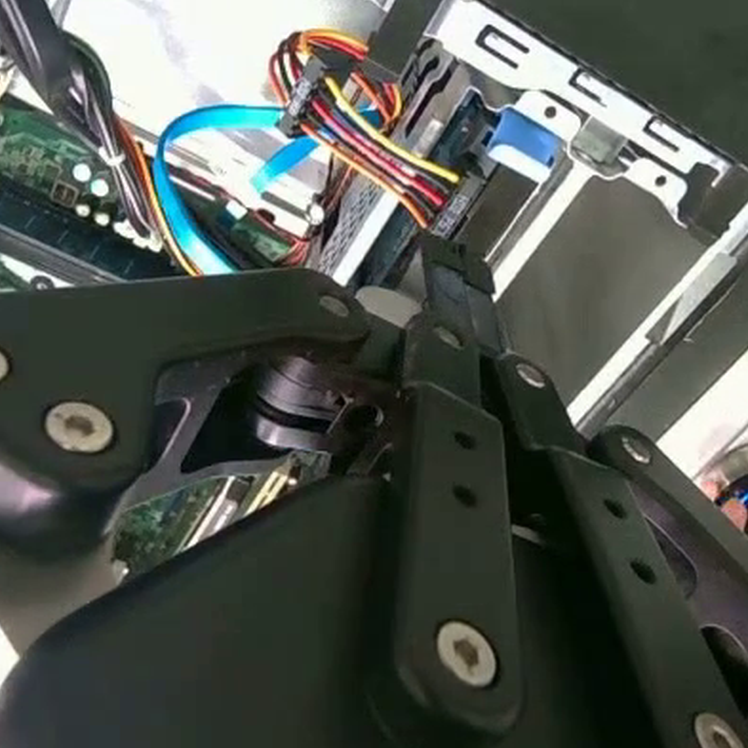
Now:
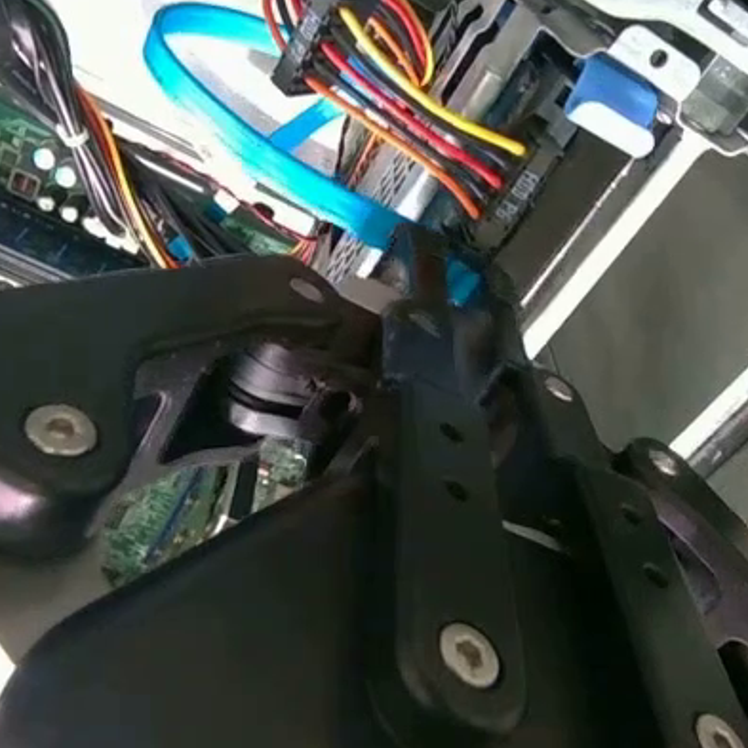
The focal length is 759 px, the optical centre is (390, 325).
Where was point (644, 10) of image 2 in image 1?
[532, 83]
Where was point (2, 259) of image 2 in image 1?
[44, 257]
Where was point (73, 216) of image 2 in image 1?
[105, 220]
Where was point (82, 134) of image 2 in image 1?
[120, 155]
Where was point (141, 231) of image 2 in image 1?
[165, 233]
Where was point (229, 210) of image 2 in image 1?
[238, 216]
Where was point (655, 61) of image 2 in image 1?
[548, 114]
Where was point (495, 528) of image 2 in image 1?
on the gripper
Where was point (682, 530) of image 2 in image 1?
on the gripper
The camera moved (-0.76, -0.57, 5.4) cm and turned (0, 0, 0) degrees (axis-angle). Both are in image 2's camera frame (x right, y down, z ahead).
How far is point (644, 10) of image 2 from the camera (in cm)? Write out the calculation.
Match in image 1: (532, 83)
Lens distortion: small
Corrected for the turn = (532, 83) rotated by (0, 0, 0) degrees = (532, 83)
Shift in x = 532 - 644 = -112 px
Pixels from centre = 532 - 390 = 142 px
Depth = (focal length * move right - pixels from centre * move ahead) / shift = (759 * (-0.76) - 142 * 5.4) / (-112) = (-576.84 - 766.8) / (-112) = -1343.64 / (-112) = 12.0 cm
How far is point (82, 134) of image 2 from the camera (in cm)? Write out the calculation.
Match in image 1: (120, 155)
Lens distortion: small
Corrected for the turn = (120, 155) rotated by (0, 0, 0) degrees = (120, 155)
Shift in x = 120 - 82 = 38 px
Pixels from centre = 120 - 390 = -270 px
Depth = (focal length * move right - pixels from centre * move ahead) / shift = (759 * (-0.76) - (-270) * 5.4) / 38 = (-576.84 - (-1458)) / 38 = 881.16 / 38 = 23.2 cm
